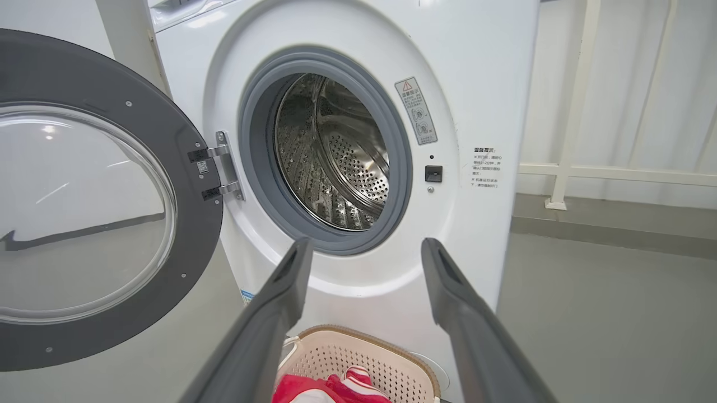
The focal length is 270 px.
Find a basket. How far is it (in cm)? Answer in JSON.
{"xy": [332, 347], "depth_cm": 59.2}
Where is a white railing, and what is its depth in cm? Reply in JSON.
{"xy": [561, 169], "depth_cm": 106.3}
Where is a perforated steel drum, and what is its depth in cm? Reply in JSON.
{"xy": [329, 147], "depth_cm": 87.1}
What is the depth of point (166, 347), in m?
0.772
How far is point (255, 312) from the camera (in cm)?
7.6
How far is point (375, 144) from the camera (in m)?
0.778
